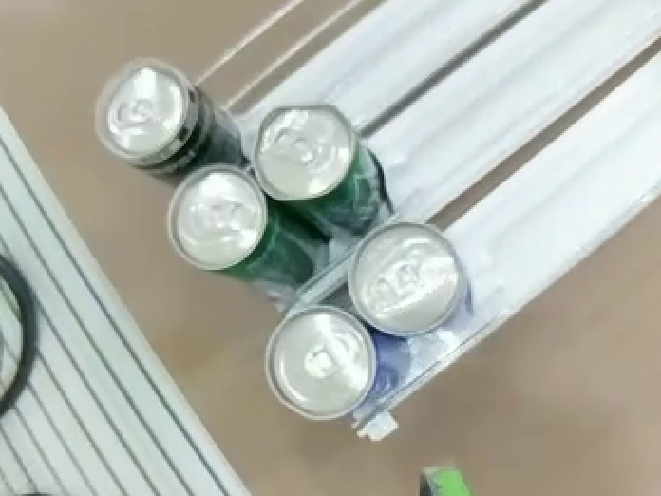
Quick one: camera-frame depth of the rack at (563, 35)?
Maybe 443 millimeters.

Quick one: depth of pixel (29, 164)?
Maybe 701 millimeters.

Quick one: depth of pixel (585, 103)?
Maybe 433 millimeters.

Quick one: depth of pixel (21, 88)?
Maybe 543 millimeters.

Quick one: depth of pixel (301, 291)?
Maybe 432 millimeters.

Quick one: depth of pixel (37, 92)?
Maybe 539 millimeters.

